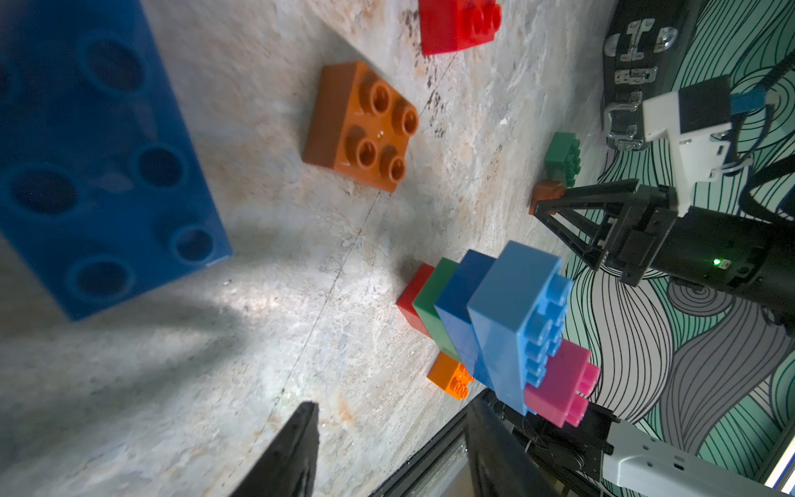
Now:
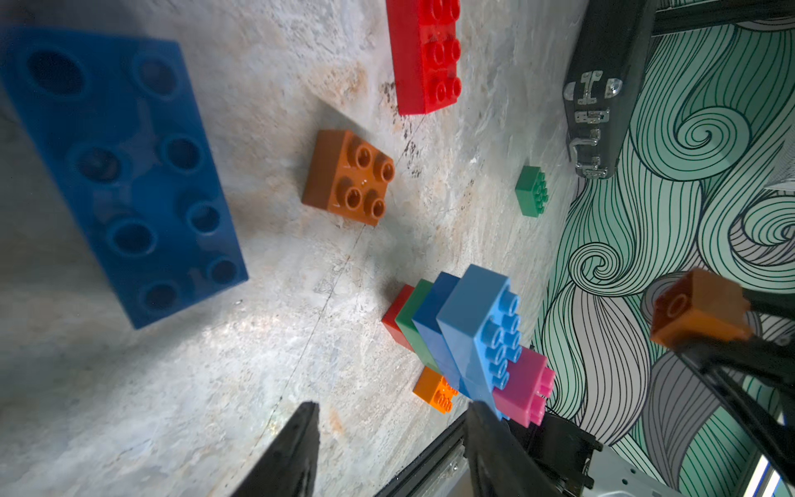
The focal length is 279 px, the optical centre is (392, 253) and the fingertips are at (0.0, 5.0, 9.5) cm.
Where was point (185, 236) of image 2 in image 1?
[128, 190]
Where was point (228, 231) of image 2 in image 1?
[200, 189]
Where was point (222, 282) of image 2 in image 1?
[194, 258]
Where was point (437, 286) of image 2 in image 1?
[465, 267]
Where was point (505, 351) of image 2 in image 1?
[547, 346]
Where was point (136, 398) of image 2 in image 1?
[102, 398]
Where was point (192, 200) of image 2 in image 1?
[137, 140]
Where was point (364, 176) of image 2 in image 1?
[381, 126]
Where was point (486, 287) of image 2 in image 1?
[532, 271]
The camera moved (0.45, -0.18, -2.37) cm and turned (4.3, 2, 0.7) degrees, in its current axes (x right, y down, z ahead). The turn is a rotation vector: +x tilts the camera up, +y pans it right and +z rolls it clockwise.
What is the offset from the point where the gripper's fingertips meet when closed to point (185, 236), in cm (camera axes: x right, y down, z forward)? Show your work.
In image 1: (128, 190)
Lens distortion: small
Corrected for the turn = (128, 190) rotated by (-4.3, -2, -0.7) degrees = (112, 213)
Shift in x = 112 - 185 = -73 px
Pixels from centre = 112 - 392 = -280 px
Depth = (focal length * move right - pixels from centre * move ahead) / shift = (279 * 0.45 - (-280) * (-2.37)) / (-73) = (125.55 - 663.6) / (-73) = -538.05 / (-73) = 7.4 cm
Right of the camera = (x - centre x) * depth / focal length = (185 - 392) * 7.4 / 279 = -5.5 cm
Down from the camera = (y - centre y) * depth / focal length = (236 - 253) * 7.4 / 279 = -0.5 cm
From the fingertips = (right, down, depth) - fingertips = (-5.5, -0.5, 7.4) - (0.0, 5.0, 9.5) = (-5.5, -5.5, -2.1) cm
If I closed now, would that point be between the fingertips? no
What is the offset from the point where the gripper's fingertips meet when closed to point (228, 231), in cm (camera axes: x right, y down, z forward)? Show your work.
In image 1: (200, 189)
Lens distortion: small
Corrected for the turn = (200, 189) rotated by (-4.3, -2, -0.7) degrees = (188, 212)
Shift in x = 188 - 228 = -40 px
Pixels from centre = 188 - 392 = -204 px
Depth = (focal length * move right - pixels from centre * move ahead) / shift = (279 * 0.45 - (-204) * (-2.37)) / (-40) = (125.55 - 483.48) / (-40) = -357.93 / (-40) = 8.9 cm
Right of the camera = (x - centre x) * depth / focal length = (228 - 392) * 8.9 / 279 = -5.2 cm
Down from the camera = (y - centre y) * depth / focal length = (231 - 253) * 8.9 / 279 = -0.7 cm
From the fingertips = (right, down, depth) - fingertips = (-5.2, -0.7, 8.9) - (0.0, 5.0, 9.5) = (-5.2, -5.7, -0.6) cm
If I closed now, would that point be between the fingertips? no
